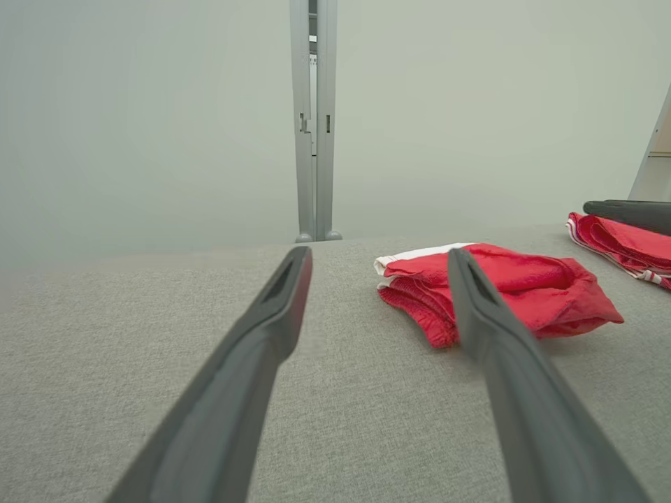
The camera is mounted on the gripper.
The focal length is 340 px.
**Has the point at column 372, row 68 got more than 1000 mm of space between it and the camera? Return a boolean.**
false

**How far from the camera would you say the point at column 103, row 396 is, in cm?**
about 25.7 cm

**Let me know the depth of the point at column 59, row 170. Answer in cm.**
about 65.7 cm

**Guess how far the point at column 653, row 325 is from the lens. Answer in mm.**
about 315 mm

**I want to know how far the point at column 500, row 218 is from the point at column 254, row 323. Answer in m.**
about 0.966 m

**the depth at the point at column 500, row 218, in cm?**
about 90.9 cm

